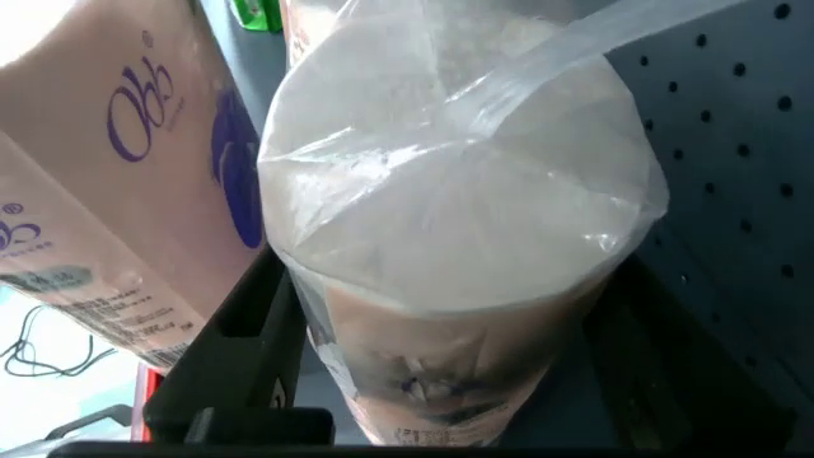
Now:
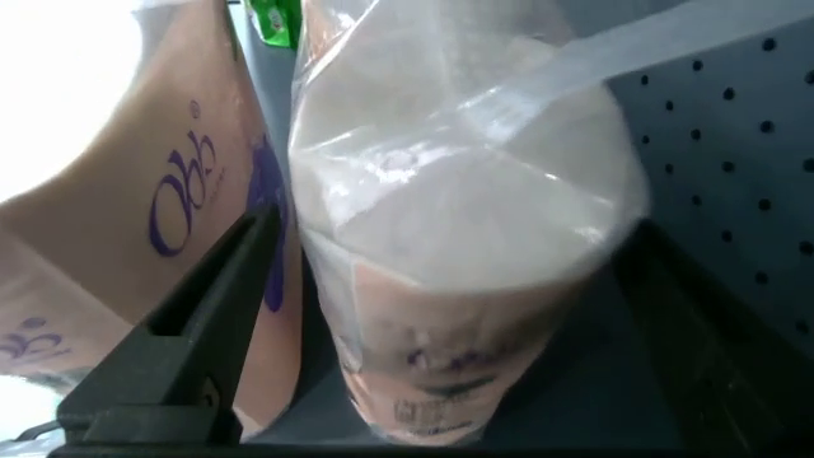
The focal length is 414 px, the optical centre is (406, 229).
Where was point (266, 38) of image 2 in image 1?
[245, 24]
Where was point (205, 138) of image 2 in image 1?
[161, 67]
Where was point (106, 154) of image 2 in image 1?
[58, 53]
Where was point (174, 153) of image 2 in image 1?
[128, 69]
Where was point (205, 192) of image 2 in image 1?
[164, 115]
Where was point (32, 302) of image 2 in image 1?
[8, 184]
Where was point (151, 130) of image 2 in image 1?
[103, 44]
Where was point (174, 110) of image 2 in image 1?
[125, 33]
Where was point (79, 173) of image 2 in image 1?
[34, 63]
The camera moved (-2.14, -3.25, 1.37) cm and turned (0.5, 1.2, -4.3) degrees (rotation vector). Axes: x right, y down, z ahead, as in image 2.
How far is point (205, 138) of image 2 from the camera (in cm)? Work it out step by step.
In image 1: (161, 67)
Lens distortion: small
Without the rotation = (161, 67) rotated by (-0.5, -1.2, 4.3) degrees = (163, 51)
Shift in y = 51 - 138 = -87 px
Pixels from centre = 51 - 229 = -178 px
Depth = (focal length × move down - pixels from centre × move ahead) / shift = (414 × (-3.25) - (-178) × 1.37) / (-87) = (-1345.5 - (-243.86)) / (-87) = -1101.64 / (-87) = 12.7 cm
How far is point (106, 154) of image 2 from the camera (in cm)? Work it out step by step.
In image 1: (58, 53)
Lens distortion: small
Without the rotation = (58, 53) rotated by (-0.5, -1.2, 4.3) degrees = (59, 28)
Shift in y = 28 - 154 = -126 px
Pixels from centre = 28 - 229 = -201 px
Depth = (focal length × move down - pixels from centre × move ahead) / shift = (414 × (-3.25) - (-201) × 1.37) / (-126) = (-1345.5 - (-275.37)) / (-126) = -1070.13 / (-126) = 8.5 cm
